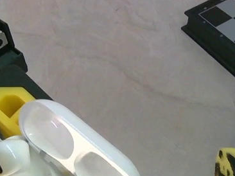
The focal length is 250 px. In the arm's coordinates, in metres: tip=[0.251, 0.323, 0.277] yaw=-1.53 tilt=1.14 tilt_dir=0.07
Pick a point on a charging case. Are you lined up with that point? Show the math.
Charging case: pixel (79, 159)
Going straight down, the gripper lands at: (103, 162)
Offset right in the picture ≈ -0.009 m
Offset up in the picture ≈ 0.003 m
Picture right, in the arm's axes = (cos(yaw), sin(yaw)) = (cos(-1.53), sin(-1.53)) = (0.041, -0.999)
Picture up, in the arm's axes = (-sin(yaw), cos(yaw)) = (0.999, 0.041)
Move = offset right * picture right + offset up * picture up = -0.009 * (0.041, -0.999) + 0.003 * (0.999, 0.041) = (0.003, 0.009) m
New position = tip + move = (0.251, 0.323) + (0.003, 0.009) = (0.254, 0.332) m
Distance to move = sqrt(0.003^2 + 0.009^2) = 0.009 m
Lined up (within 0.02 m)? 0.009 < 0.02, so yes
